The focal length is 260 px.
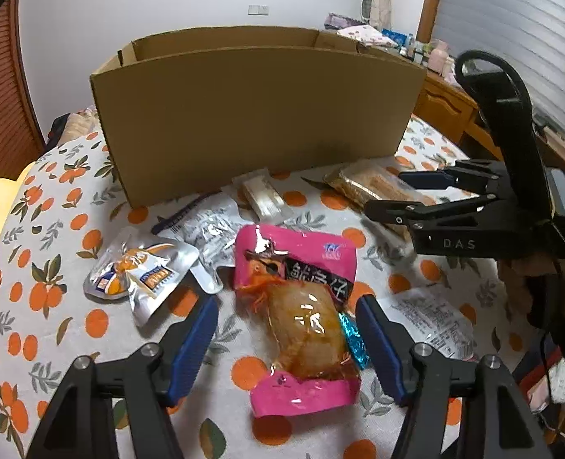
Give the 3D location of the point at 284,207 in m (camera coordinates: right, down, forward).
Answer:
(0.002, -0.017, 0.198)

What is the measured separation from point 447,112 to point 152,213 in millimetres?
1475

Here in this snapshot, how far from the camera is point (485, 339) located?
141mm

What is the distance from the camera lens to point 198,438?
0.096 m

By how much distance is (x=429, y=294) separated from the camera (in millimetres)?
163

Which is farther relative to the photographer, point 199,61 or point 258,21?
point 258,21

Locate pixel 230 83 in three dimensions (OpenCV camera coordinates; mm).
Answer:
(-36, -99, 151)

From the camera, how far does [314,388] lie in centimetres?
10.0

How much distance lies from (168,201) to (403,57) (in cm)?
191.0

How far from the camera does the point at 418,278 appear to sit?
178 millimetres

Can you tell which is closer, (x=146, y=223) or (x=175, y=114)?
(x=175, y=114)

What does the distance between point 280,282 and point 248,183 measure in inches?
4.00

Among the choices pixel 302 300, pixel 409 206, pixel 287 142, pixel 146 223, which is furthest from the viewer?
pixel 287 142

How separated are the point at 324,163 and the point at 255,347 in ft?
0.631

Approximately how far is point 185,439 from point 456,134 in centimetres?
152.5

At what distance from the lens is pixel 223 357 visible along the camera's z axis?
0.130 m

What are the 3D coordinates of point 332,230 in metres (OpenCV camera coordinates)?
(0.040, 0.000, 0.202)

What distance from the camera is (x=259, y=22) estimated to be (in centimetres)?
154.6

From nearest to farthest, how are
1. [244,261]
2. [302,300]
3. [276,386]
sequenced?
[276,386], [302,300], [244,261]

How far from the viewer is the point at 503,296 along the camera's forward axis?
0.168 metres

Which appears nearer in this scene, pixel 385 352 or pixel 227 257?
pixel 385 352

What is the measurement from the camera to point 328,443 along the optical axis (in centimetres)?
10.0

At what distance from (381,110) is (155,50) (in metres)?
0.314
